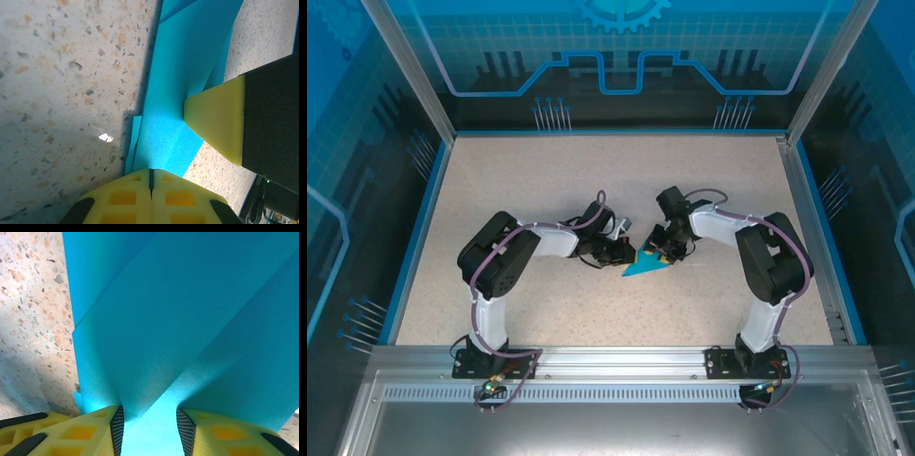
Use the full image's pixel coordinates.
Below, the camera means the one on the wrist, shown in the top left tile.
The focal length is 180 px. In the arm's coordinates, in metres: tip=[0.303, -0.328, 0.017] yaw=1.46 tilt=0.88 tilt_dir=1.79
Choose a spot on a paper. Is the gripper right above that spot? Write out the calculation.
Paper: pixel (187, 70)
Spot straight below the gripper: (142, 173)
Offset right in the picture ≈ 0.031 m
Offset up in the picture ≈ 0.055 m
Picture right, in the arm's axes = (cos(yaw), sin(yaw)) = (cos(1.46), sin(1.46)) = (0.111, 0.994)
Picture up, in the arm's axes = (-sin(yaw), cos(yaw)) = (-0.994, 0.111)
Move = offset right × picture right + offset up × picture up = 0.031 × (0.111, 0.994) + 0.055 × (-0.994, 0.111) = (-0.051, 0.037) m
Goal = tip + move = (0.303, -0.328) + (-0.051, 0.037) = (0.252, -0.291) m
Length of the move = √((-0.051)² + 0.037²) = 0.063 m
Lined up (within 0.02 m)? 0.063 ≥ 0.02, so no
